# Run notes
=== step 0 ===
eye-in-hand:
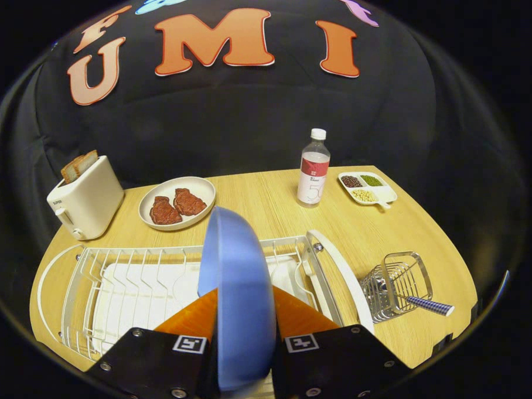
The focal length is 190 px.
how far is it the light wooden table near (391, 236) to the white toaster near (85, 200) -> roughly 65.3 centimeters
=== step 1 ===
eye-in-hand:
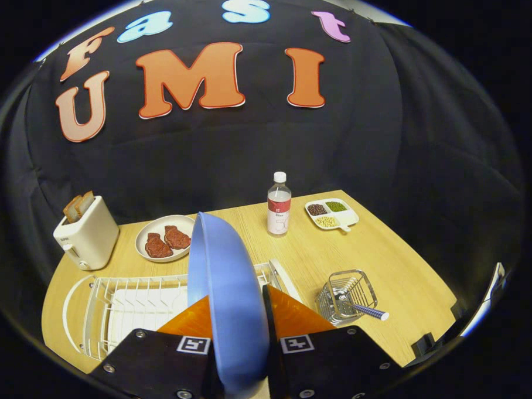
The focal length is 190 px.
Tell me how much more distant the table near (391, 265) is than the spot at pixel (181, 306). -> roughly 8.3 centimeters
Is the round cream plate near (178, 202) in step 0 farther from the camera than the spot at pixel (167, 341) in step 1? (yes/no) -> yes
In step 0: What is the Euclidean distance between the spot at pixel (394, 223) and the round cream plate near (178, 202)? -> roughly 50.5 centimeters
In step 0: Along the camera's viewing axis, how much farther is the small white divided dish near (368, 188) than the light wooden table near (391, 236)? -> roughly 12.0 centimeters
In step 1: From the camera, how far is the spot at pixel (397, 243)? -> roughly 44.4 centimeters
